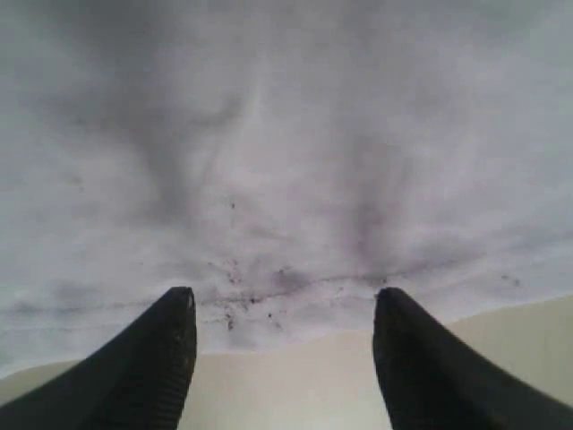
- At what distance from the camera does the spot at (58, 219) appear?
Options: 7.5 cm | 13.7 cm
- 13.7 cm
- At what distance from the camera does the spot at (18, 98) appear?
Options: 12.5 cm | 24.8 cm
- 12.5 cm
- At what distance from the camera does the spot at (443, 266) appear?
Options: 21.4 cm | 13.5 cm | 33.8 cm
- 13.5 cm
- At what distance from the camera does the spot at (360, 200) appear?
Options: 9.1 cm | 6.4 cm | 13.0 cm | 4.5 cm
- 13.0 cm
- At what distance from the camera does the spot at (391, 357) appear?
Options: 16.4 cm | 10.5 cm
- 10.5 cm
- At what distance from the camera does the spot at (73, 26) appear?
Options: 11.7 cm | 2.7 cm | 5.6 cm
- 11.7 cm
